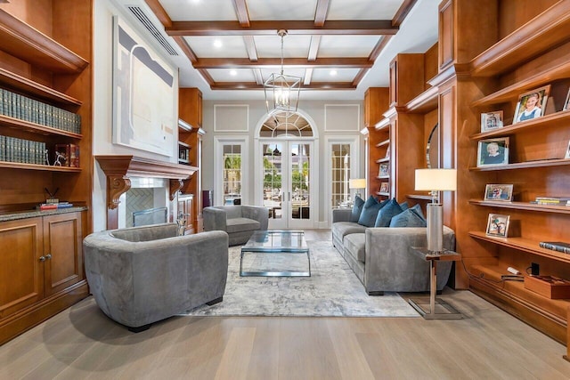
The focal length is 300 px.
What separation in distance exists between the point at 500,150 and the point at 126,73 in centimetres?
427

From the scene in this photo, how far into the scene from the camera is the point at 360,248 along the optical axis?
3307 mm

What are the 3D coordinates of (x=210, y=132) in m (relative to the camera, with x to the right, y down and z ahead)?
(-1.86, -1.45, 7.46)

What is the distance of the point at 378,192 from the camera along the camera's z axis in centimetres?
627

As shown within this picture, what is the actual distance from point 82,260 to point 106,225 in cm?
44

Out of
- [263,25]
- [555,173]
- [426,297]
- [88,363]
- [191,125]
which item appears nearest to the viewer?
[88,363]

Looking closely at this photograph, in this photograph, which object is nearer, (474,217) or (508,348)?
(508,348)

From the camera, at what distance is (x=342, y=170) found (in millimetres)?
7543

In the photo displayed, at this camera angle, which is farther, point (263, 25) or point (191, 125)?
point (191, 125)

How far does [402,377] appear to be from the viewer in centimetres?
181

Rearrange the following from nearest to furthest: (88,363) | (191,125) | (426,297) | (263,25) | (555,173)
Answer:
(88,363) < (555,173) < (426,297) < (263,25) < (191,125)

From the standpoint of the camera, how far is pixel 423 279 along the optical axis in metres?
3.05

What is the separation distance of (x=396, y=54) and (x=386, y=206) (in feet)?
8.85

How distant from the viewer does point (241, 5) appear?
3693 mm

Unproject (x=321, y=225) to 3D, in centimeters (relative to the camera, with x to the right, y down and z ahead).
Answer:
(91, 90, 752)

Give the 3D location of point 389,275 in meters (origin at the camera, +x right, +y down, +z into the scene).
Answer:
(1.06, 0.87, 3.03)

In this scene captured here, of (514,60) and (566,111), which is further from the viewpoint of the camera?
(514,60)

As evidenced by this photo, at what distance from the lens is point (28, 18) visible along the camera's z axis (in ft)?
9.18

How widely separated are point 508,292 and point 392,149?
9.89ft

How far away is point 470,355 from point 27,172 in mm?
4022

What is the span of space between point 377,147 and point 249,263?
3.88 metres

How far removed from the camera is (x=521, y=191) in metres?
2.86

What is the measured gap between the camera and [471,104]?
10.3 feet
